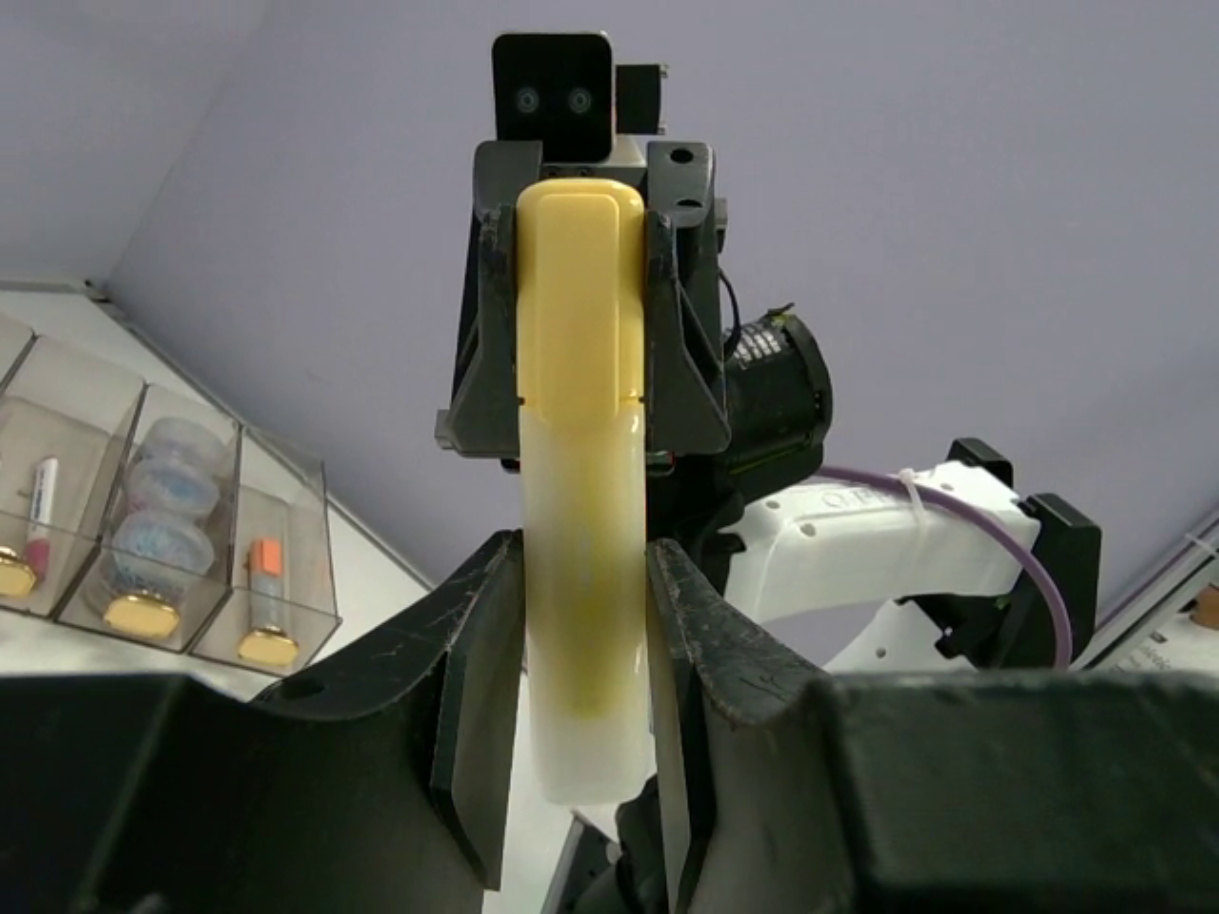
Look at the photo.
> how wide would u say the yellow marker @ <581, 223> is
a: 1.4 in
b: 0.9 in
b
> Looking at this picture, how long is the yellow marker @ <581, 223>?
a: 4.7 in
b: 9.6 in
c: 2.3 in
a
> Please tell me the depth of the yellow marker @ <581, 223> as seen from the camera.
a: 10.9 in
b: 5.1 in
b
